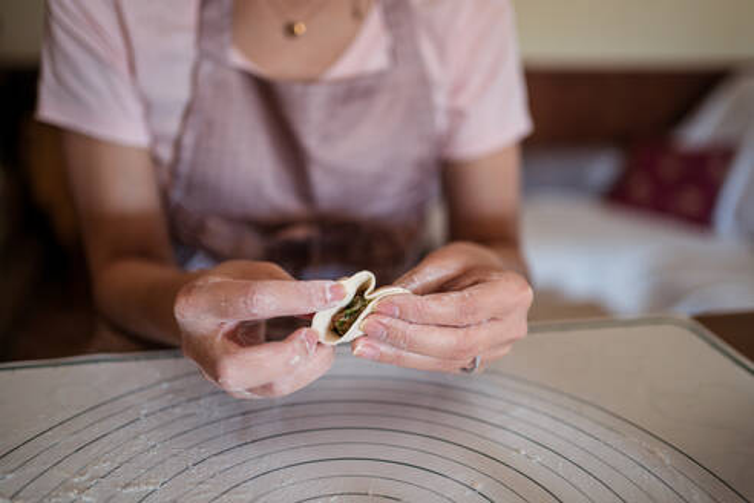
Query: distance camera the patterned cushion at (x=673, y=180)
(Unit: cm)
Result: Around 223.4 cm
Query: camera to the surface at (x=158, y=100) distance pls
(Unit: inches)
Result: Around 38.0 in
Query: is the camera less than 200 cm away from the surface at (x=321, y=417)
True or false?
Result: True
